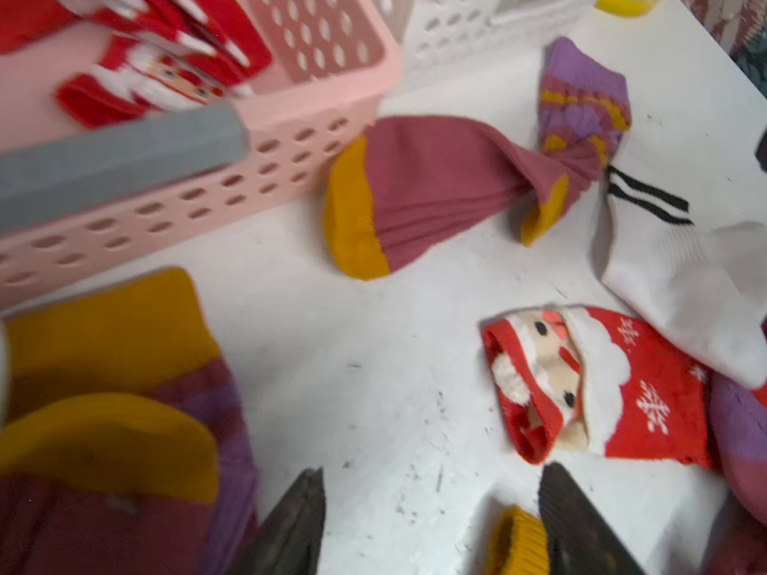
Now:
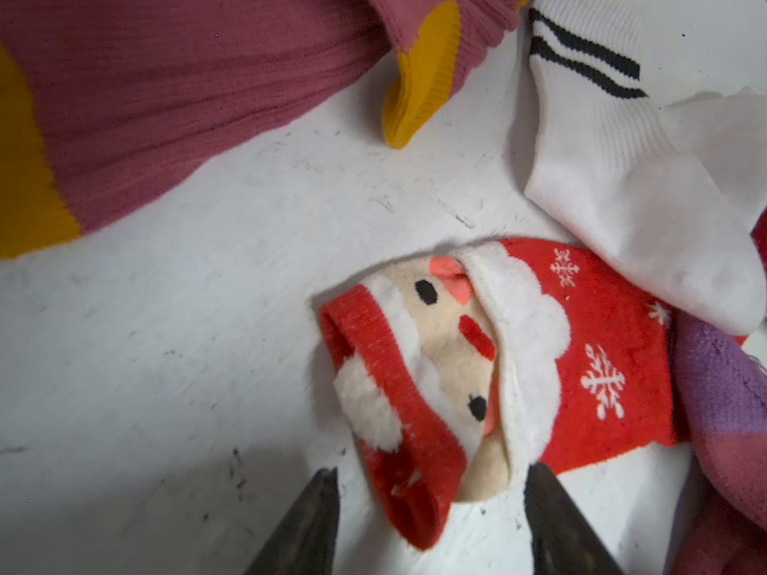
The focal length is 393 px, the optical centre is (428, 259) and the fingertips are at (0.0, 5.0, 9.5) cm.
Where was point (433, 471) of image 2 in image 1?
[546, 423]
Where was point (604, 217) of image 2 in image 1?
[656, 301]
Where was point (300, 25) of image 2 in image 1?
[487, 184]
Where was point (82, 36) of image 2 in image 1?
[399, 189]
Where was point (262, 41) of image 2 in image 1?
[469, 191]
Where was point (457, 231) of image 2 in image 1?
[557, 298]
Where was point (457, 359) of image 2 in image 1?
[558, 369]
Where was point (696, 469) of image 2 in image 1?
[729, 493]
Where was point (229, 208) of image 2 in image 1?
[441, 269]
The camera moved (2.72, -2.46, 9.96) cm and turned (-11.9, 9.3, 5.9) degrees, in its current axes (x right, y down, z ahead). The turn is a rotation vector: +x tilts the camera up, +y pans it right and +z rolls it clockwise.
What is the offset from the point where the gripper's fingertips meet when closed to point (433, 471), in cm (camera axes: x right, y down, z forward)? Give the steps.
In image 1: (546, 423)
Lens distortion: small
With the camera's turn undone = (546, 423) rotated by (11.9, -9.3, -5.9) degrees = (485, 321)
Shift in y = 321 - 471 = -150 px
Pixels from centre = 321 - 259 = 62 px
Depth = (focal length · move down - pixels from centre · move ahead) / shift = (393 · (-2.46) - 62 · 9.96) / (-150) = (-966.78 - 617.52) / (-150) = -1584.3 / (-150) = 10.6 cm
Right of the camera ≈ 0.1 cm
Down from the camera ≈ 5.4 cm
Offset = (right, down, depth) - fingertips = (0.1, 5.4, 10.6) - (0.0, 5.0, 9.5) = (0.1, 0.4, 1.1) cm
If I closed now, would that point be between the fingertips? maybe
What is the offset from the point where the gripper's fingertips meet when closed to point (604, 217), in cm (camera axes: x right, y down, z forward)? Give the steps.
In image 1: (656, 301)
Lens distortion: small
With the camera's turn undone = (656, 301) rotated by (11.9, -9.3, -5.9) degrees = (577, 200)
Shift in x = 577 - 604 = -27 px
Pixels from centre = 577 - 428 = 149 px
Depth = (focal length · move right - pixels from centre · move ahead) / shift = (393 · 2.72 - 149 · 9.96) / (-27) = (1068.96 - 1484.04) / (-27) = -415.08 / (-27) = 15.4 cm
Right of the camera = (x - centre x) · depth / focal length = (604 - 428) · 15.4 / 393 = 6.9 cm
Down from the camera = (y - centre y) · depth / focal length = (217 - 259) · 15.4 / 393 = -1.6 cm
Offset = (right, down, depth) - fingertips = (6.9, -1.6, 15.4) - (0.0, 5.0, 9.5) = (6.9, -6.6, 5.9) cm
If I closed now, would that point be between the fingertips? no
